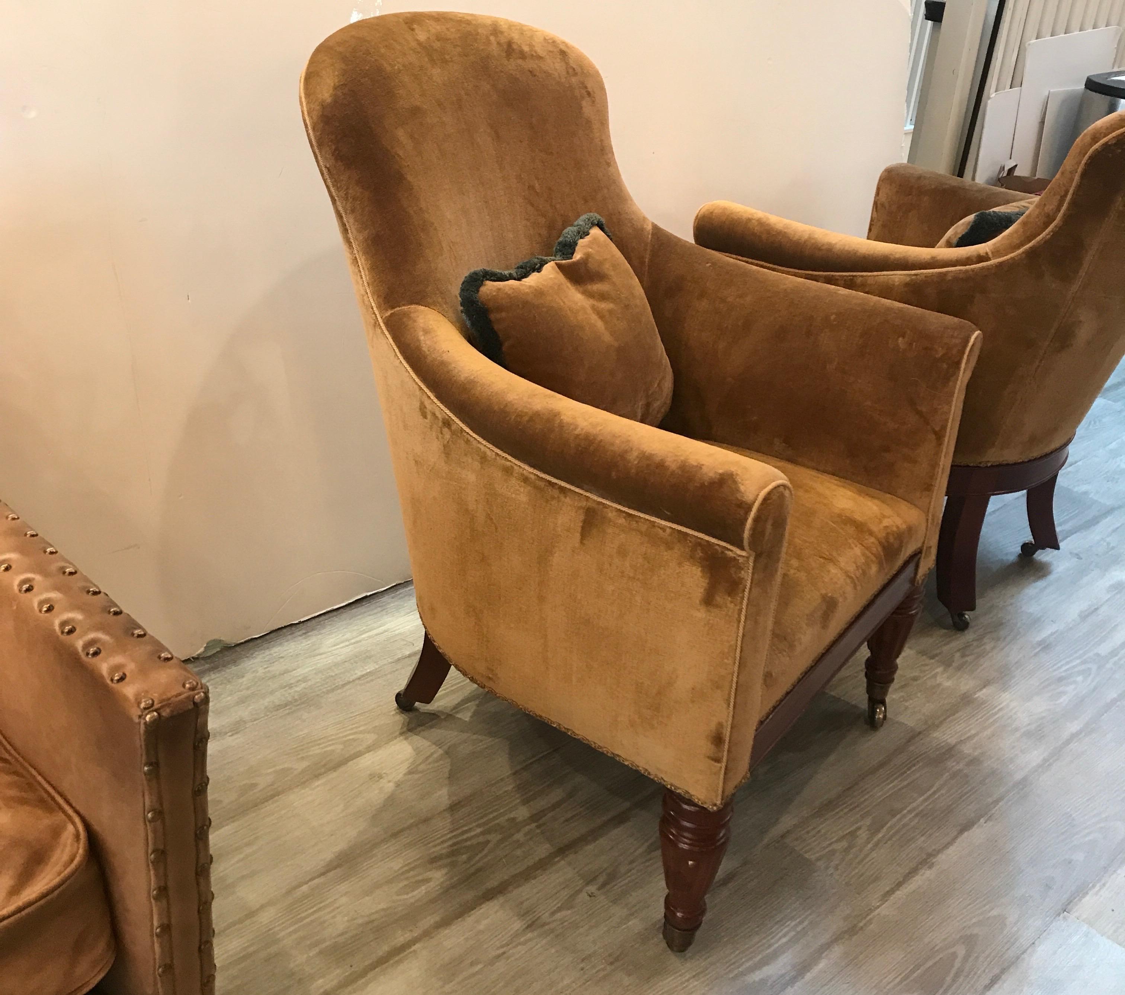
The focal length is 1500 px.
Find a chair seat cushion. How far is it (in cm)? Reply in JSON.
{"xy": [829, 565], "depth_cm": 182.2}
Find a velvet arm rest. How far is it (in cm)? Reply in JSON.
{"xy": [583, 556], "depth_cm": 164.6}
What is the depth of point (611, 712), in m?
1.725
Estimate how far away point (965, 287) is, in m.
2.153
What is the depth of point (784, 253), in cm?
233.1
